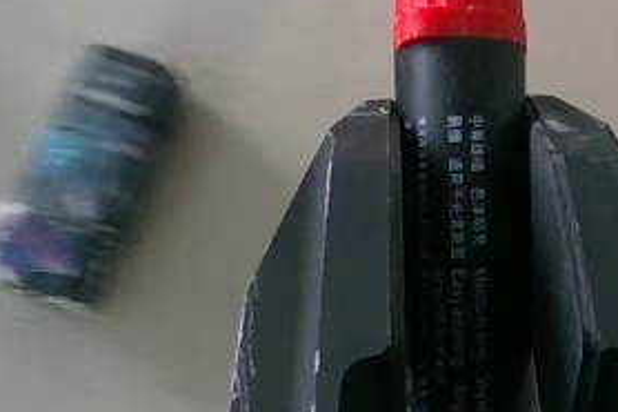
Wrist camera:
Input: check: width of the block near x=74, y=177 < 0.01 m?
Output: No
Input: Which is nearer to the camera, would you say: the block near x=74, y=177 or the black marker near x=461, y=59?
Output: The black marker
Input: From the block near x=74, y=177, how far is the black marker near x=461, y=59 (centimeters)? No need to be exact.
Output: About 7 cm
